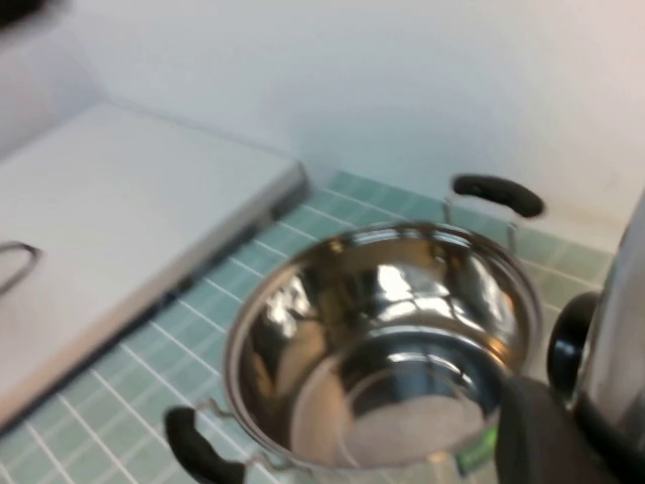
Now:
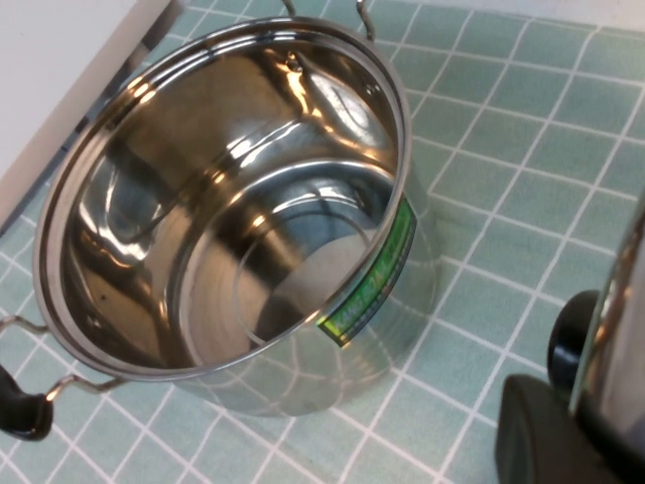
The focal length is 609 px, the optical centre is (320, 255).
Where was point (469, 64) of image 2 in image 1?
[565, 277]
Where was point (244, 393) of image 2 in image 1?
out of view
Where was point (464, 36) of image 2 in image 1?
[561, 255]
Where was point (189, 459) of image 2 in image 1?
out of view
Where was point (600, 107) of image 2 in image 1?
out of view
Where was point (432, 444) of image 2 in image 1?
out of view
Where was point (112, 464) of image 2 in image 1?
out of view
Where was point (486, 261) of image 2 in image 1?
hidden
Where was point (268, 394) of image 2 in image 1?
out of view
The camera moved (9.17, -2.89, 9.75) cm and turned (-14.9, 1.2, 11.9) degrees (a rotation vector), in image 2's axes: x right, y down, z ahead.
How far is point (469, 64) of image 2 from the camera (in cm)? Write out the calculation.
Same point in image 1: (565, 277)
Lens distortion: small
Without the rotation = (565, 277) rotated by (14.9, -1.2, -11.9) degrees = (541, 66)
Parallax in x = 541 - 469 = 72 px
Pixels from centre = 541 - 320 = 221 px
Depth = (focal length * move right - pixels from centre * move ahead) / parallax = (609 * 9.17 - 221 * 9.75) / 72 = (5584.53 - 2154.75) / 72 = 3429.78 / 72 = 47.6 cm
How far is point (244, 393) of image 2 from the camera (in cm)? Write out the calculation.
Same point in image 1: out of view, so can't triangulate
Depth by eye ~ 32.3 cm
